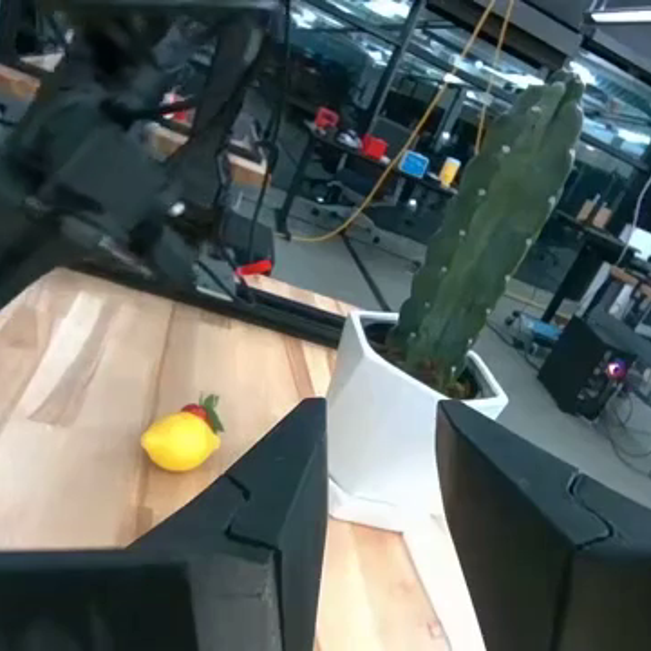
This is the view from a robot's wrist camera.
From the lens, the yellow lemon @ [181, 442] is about 42.9 cm away.
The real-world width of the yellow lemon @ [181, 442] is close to 4.5 cm.
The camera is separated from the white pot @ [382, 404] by 43.8 cm.
